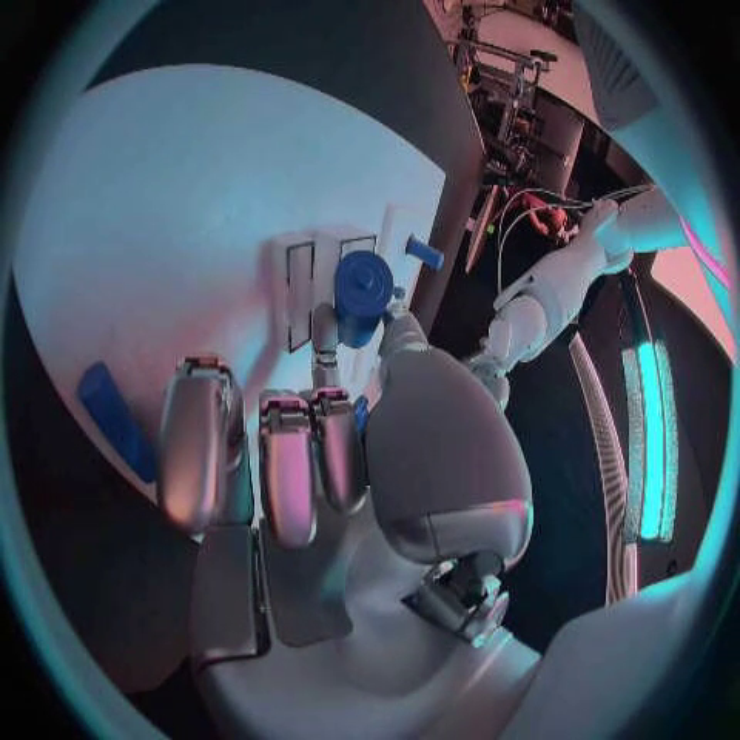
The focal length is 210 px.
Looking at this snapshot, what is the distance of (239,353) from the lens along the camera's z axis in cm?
10.7

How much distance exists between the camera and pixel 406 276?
277 mm

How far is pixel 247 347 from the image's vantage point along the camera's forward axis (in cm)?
11.0

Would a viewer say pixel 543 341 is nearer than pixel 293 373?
No

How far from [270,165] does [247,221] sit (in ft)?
0.079

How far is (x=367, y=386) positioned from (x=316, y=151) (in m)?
0.287

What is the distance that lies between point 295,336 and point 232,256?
0.058 meters

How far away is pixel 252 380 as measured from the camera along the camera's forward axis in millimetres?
123

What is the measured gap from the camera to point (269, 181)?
0.253ft

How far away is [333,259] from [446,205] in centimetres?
30.7

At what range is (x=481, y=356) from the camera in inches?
13.39

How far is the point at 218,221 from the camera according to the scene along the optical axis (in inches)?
2.62

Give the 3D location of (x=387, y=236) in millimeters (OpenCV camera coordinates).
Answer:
(21, -103, 187)

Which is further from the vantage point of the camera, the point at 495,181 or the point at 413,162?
the point at 495,181

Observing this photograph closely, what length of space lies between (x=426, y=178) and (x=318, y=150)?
175mm

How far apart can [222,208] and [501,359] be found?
37.5 centimetres

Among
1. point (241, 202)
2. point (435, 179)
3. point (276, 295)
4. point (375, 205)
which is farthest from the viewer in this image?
point (435, 179)

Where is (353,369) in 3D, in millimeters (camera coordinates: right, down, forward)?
(-15, 1, 262)

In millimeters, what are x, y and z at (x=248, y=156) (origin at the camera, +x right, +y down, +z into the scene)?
(-50, -73, 63)

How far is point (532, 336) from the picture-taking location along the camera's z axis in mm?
281

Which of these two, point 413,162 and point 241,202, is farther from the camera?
point 413,162

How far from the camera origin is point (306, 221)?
10.7 centimetres

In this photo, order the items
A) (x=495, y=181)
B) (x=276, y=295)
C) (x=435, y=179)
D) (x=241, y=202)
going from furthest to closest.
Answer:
(x=495, y=181) > (x=435, y=179) > (x=276, y=295) > (x=241, y=202)
